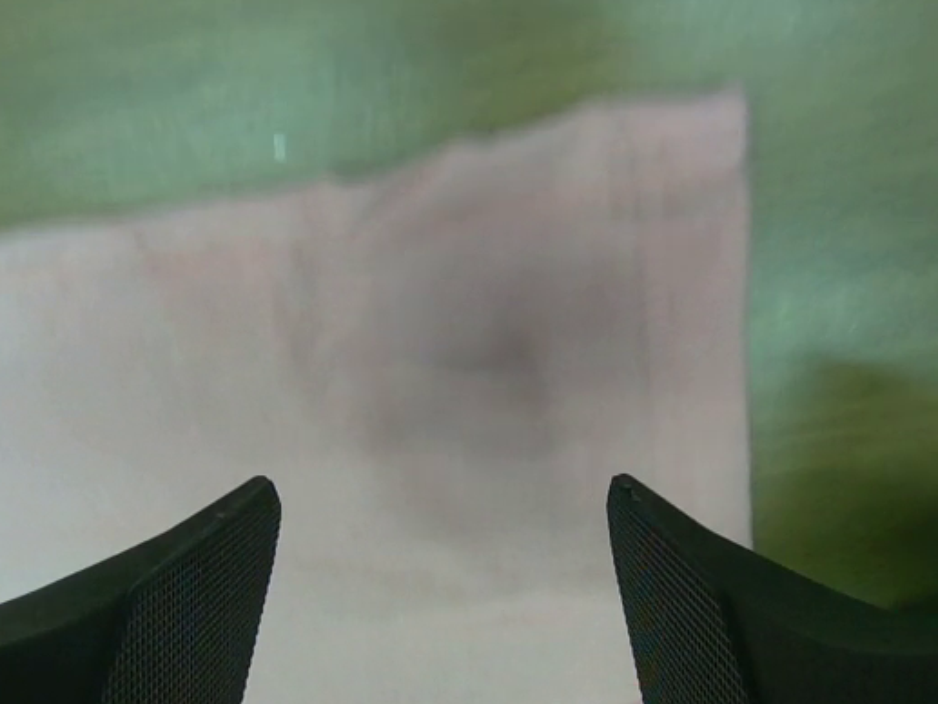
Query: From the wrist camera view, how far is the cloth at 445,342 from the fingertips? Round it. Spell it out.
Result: five centimetres
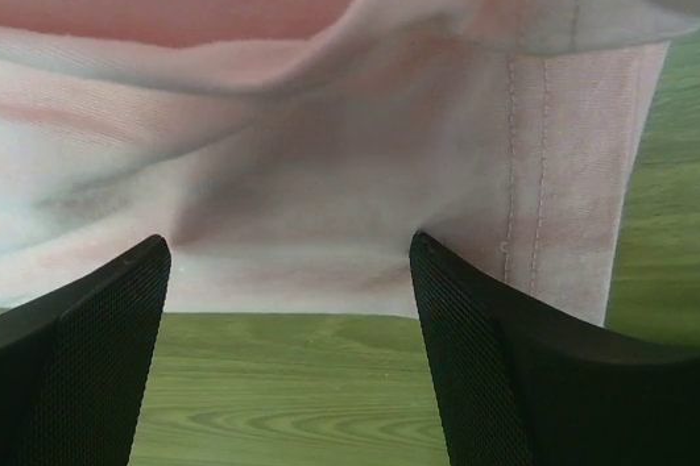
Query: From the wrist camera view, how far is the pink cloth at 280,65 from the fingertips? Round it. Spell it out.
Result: five centimetres
